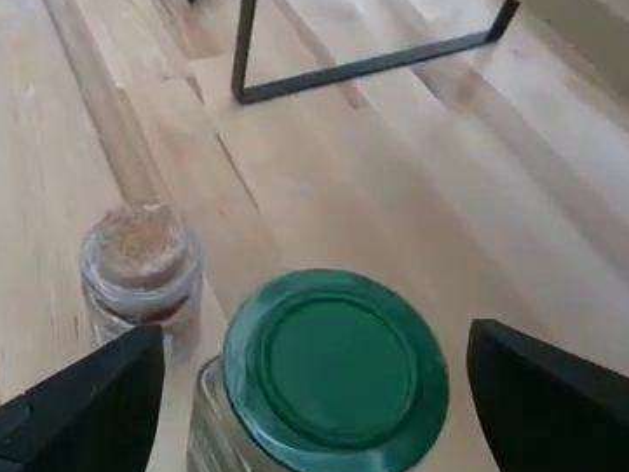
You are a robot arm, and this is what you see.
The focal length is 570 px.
Comparing the surface at x=270, y=44 and the green-lidded jar at x=323, y=404, the more distant object is the surface at x=270, y=44.
Comparing the surface at x=244, y=307 and the surface at x=93, y=68, the more distant object is the surface at x=93, y=68.
Comparing the surface at x=136, y=84 and the surface at x=359, y=391, the more distant object is the surface at x=136, y=84.
Comparing the surface at x=392, y=455 and the surface at x=284, y=208, the more distant object is the surface at x=284, y=208.
The real-world distance between the surface at x=270, y=44 and the surface at x=359, y=391 is approximately 29 centimetres.
